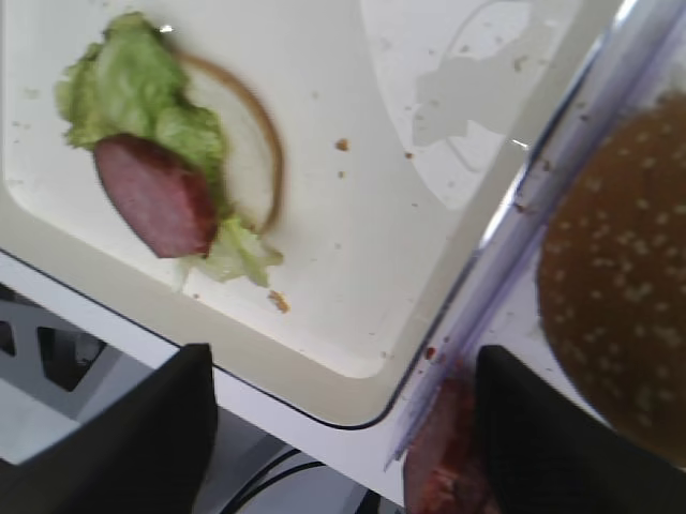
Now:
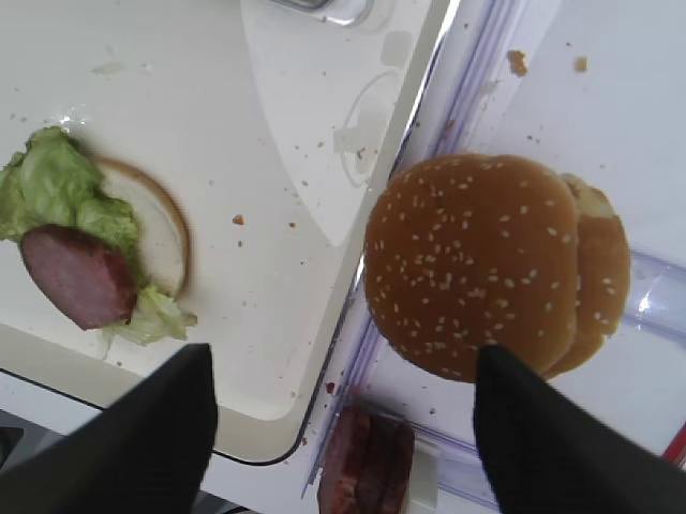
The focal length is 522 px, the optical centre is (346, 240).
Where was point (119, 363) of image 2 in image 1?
[196, 295]
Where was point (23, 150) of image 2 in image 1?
[99, 40]
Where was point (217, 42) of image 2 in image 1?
out of view
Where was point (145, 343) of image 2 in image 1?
[223, 279]
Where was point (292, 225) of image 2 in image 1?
[408, 156]
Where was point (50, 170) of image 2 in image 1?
[128, 67]
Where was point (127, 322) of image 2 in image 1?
[204, 256]
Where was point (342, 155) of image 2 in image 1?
[488, 68]
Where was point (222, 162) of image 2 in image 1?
[329, 70]
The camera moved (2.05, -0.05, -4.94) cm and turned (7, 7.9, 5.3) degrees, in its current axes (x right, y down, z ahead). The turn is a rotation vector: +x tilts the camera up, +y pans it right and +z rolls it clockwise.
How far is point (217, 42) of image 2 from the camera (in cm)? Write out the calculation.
Match in image 1: out of view, so can't triangulate
Depth by eye ~ 23.8 cm
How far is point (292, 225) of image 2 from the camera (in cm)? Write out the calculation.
Match in image 1: (408, 156)
Lens distortion: small
Without the rotation = (408, 156) rotated by (-7, -7.9, -5.3) degrees = (330, 219)
Shift in x = 330 - 292 = 38 px
Pixels from centre = 330 - 346 = -16 px
Depth = (focal length * move right - pixels from centre * move ahead) / shift = (522 * 2.05 - (-16) * (-4.94)) / 38 = (1070.1 - 79.04) / 38 = 991.06 / 38 = 26.1 cm
